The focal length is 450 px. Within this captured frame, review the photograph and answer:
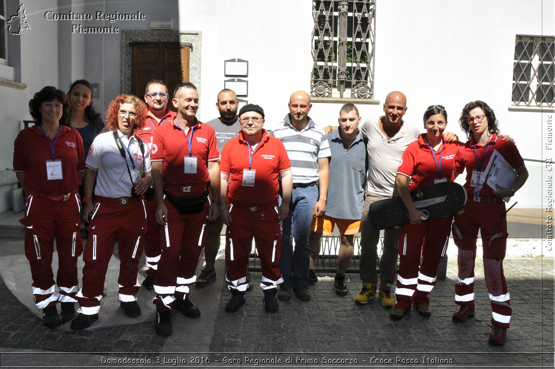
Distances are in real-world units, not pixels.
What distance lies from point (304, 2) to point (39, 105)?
20.9 ft

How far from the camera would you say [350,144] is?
496 centimetres

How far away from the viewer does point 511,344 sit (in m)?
3.96

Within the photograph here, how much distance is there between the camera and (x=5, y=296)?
15.0 feet

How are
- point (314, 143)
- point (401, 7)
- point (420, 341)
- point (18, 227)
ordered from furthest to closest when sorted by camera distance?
point (401, 7) → point (18, 227) → point (314, 143) → point (420, 341)

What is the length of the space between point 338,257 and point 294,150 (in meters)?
1.34

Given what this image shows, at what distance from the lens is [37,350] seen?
3506 millimetres

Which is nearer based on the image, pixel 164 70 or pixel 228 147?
pixel 228 147

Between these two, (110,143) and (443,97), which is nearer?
(110,143)

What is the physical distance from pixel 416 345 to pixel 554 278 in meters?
3.47

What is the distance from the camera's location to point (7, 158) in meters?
7.41

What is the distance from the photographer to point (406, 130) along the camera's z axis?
478cm

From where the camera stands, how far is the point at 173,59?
912 cm

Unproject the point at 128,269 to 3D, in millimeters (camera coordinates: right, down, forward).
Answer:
(-1357, 771, 4141)

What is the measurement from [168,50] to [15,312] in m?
6.25

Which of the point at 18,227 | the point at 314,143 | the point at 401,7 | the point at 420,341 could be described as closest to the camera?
the point at 420,341

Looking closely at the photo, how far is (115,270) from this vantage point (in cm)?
558

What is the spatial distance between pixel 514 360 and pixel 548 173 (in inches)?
189

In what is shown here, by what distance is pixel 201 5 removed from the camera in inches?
351

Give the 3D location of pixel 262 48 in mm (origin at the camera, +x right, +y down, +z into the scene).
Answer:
(-298, -2687, 8984)

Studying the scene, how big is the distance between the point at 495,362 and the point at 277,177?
2440 millimetres

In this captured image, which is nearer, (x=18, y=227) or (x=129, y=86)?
(x=18, y=227)

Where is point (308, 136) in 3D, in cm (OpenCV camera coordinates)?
(33, -51, 481)
